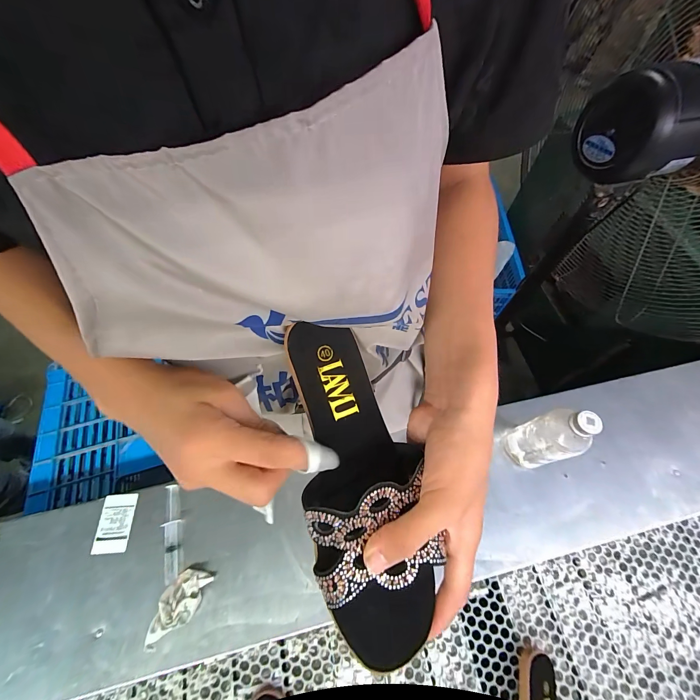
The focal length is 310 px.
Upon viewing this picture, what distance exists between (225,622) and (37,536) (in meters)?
0.328

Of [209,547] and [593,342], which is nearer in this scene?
[209,547]

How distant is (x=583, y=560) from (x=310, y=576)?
1.396ft

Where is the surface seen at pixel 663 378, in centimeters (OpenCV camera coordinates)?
(64.2, 5.9, 64.3)

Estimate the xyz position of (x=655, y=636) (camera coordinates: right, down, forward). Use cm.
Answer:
(44.1, 41.4, 45.3)

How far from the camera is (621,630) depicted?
45.7cm

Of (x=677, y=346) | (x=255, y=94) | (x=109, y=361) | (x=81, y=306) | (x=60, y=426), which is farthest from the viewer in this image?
(x=677, y=346)

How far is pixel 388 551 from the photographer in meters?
0.197

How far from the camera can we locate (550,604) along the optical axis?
471mm

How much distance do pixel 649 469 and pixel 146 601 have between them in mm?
820

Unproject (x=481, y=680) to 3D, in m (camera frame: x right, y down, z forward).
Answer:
(0.180, 0.455, 0.431)

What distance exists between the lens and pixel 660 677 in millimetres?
433

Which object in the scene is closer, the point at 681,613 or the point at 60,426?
the point at 681,613

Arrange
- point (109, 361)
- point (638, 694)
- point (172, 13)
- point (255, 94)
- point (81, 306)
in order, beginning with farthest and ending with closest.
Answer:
point (638, 694)
point (109, 361)
point (81, 306)
point (255, 94)
point (172, 13)

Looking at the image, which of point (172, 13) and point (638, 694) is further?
point (638, 694)

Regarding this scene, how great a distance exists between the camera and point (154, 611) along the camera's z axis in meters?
0.443

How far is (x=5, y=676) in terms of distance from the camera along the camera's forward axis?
0.407 meters

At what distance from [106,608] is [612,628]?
73.0 centimetres

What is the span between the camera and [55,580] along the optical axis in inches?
17.99

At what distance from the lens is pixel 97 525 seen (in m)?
0.490

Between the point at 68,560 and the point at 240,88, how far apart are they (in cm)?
66.0

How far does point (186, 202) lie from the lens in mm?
133

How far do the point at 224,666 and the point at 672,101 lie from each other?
0.963m
